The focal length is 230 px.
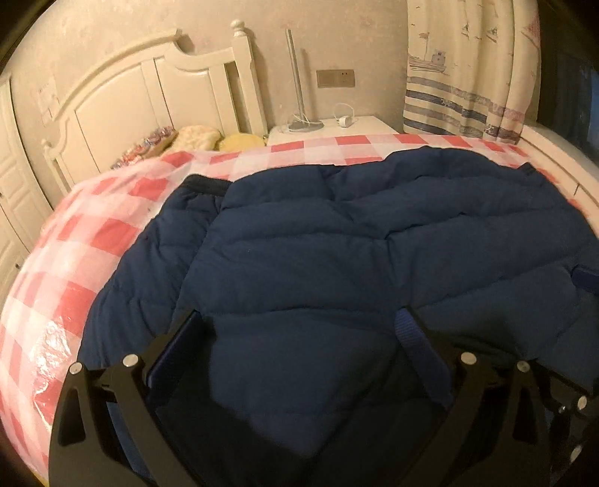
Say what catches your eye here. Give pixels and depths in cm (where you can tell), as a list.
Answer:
- curtain (468, 75)
- bed cover (75, 262)
- jacket (356, 240): 12.9 cm

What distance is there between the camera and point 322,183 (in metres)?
0.176

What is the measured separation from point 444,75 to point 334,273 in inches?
35.61

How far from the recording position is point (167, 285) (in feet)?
0.406

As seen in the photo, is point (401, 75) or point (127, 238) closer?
point (127, 238)

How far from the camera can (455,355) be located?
0.063m

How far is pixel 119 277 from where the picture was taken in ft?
0.423

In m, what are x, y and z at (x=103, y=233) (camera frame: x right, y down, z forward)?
(-0.258, -0.017, 0.225)

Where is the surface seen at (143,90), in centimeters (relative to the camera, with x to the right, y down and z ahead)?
(-74.0, -74.7, 72.2)

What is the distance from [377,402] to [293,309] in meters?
0.059

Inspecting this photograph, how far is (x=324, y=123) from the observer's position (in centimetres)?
90.5

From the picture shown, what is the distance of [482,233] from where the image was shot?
4.23 inches

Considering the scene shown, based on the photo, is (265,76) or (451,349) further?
(265,76)

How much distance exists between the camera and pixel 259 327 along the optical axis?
0.335 ft

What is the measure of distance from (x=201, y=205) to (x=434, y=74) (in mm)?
894

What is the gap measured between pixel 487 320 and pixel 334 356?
80mm

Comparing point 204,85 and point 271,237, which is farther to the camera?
point 204,85

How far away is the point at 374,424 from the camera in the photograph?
70 millimetres
